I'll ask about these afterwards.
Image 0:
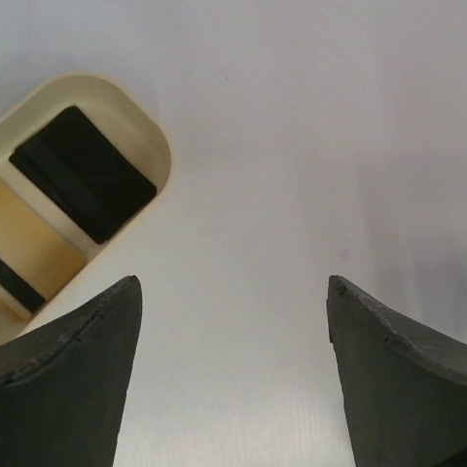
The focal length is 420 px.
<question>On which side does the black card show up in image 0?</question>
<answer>left</answer>
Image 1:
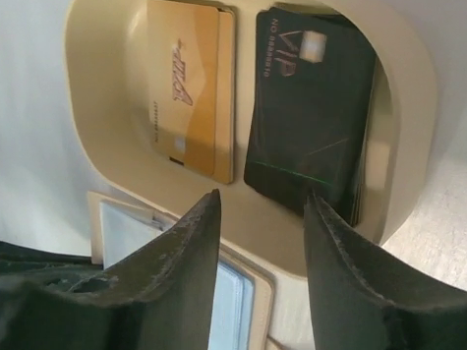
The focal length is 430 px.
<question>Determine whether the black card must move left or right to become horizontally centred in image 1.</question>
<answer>left</answer>
